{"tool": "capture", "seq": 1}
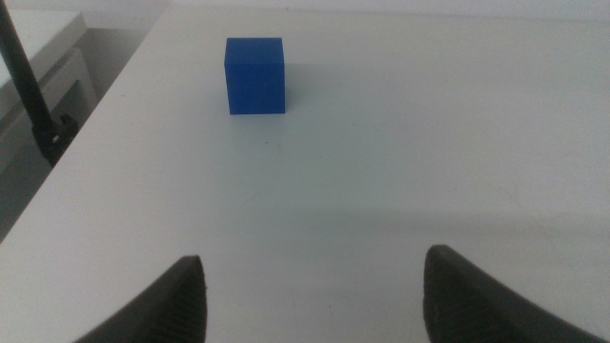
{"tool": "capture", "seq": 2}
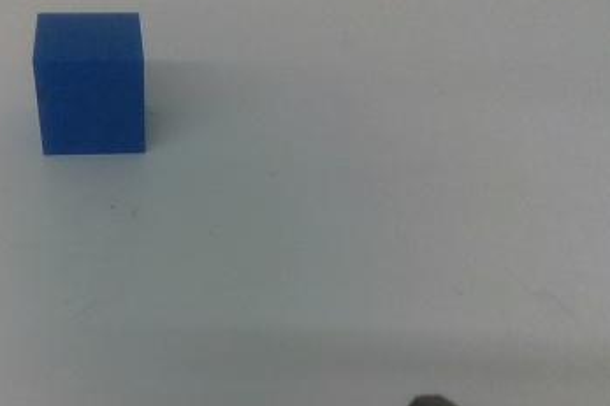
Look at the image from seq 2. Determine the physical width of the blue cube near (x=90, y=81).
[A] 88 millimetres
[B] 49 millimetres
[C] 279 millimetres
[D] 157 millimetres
B
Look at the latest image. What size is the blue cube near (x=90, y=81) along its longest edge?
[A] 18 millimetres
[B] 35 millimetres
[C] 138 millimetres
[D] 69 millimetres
D
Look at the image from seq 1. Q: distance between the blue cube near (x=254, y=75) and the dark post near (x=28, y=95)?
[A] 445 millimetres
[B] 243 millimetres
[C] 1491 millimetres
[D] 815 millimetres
B
